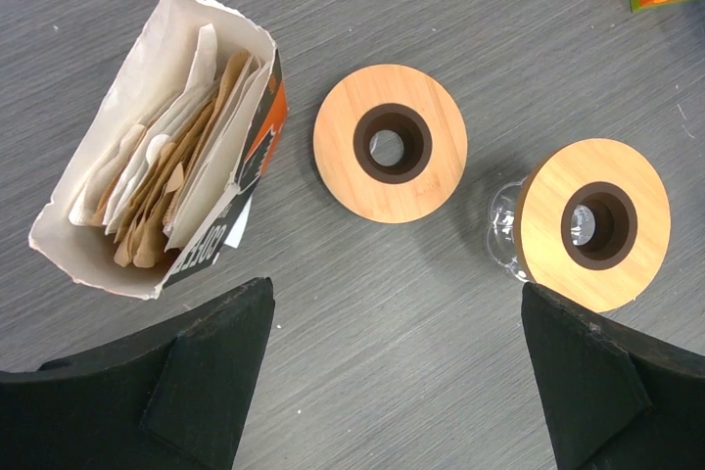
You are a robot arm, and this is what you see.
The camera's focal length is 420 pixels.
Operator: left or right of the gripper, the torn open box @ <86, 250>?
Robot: Left
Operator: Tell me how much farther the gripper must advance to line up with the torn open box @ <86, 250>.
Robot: Around 4.1 cm
